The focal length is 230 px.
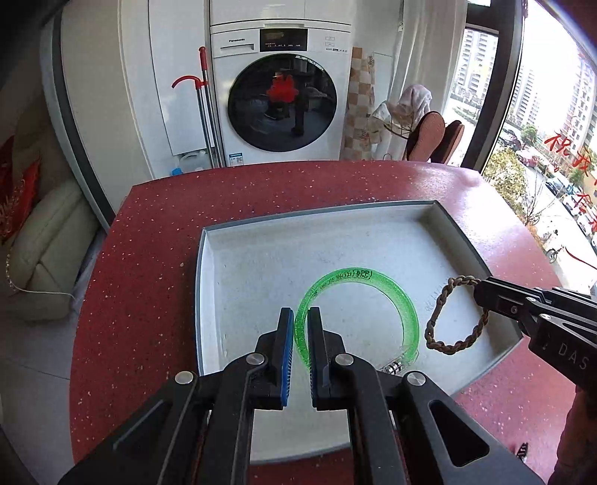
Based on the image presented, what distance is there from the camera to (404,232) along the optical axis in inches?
10.49

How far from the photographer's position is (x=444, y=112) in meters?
0.741

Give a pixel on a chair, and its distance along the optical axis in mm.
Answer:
(437, 134), 630 mm

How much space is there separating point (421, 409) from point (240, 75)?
3.497ft

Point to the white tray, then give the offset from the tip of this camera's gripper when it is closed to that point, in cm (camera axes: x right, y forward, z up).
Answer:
(261, 261), offset (-4.0, 10.2, 2.8)

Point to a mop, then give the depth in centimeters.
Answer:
[205,105], 63.3 centimeters

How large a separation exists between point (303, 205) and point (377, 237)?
0.104m

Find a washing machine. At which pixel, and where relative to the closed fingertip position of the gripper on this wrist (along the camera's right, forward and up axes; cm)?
(280, 93), offset (-8.8, 68.4, 73.0)

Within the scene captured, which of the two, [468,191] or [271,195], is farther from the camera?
[468,191]

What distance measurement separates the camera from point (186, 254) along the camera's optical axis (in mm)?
241

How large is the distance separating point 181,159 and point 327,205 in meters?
1.029

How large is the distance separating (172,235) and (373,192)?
0.287 metres

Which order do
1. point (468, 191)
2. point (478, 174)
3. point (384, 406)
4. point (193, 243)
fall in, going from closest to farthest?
point (384, 406) → point (193, 243) → point (468, 191) → point (478, 174)

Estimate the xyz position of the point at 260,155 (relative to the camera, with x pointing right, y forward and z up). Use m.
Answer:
(-0.201, 1.053, 0.493)

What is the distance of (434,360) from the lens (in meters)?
0.168

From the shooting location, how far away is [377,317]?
195 millimetres

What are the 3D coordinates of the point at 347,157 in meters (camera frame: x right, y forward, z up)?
(0.271, 1.222, 0.563)

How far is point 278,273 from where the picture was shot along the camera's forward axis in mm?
224

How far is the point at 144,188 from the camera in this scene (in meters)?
0.324

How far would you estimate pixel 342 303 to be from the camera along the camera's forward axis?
0.204 metres

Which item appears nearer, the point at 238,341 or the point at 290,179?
the point at 238,341

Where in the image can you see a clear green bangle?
(388,287)

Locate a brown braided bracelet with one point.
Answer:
(440, 304)
